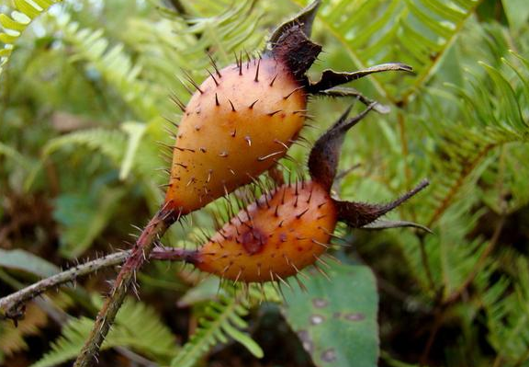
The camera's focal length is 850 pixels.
Input: Judging by the image, how wide do you think the spiky orange fruit at (233, 131) is, in inches? Format: JSON
Output: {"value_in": 0.7}
Input: With the gripper opened to 1.2 inches, will the orange fruit pod at (292, 222) fit between the fingers? Format: JSON
Output: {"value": true}
Input: Give me a length estimate for the dried brown sepal at (372, 210). [inches] Format: JSON
Output: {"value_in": 0.6}
Input: How long is the orange fruit pod at (292, 222) please, in inches? Format: JSON
Output: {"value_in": 1.6}
Input: How wide is the dried brown sepal at (372, 210) where the fingers would close on it, in inches? Format: JSON
Output: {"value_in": 0.2}
Input: Determine the length of the spiky orange fruit at (233, 131). [inches] Format: JSON
Output: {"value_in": 1.2}
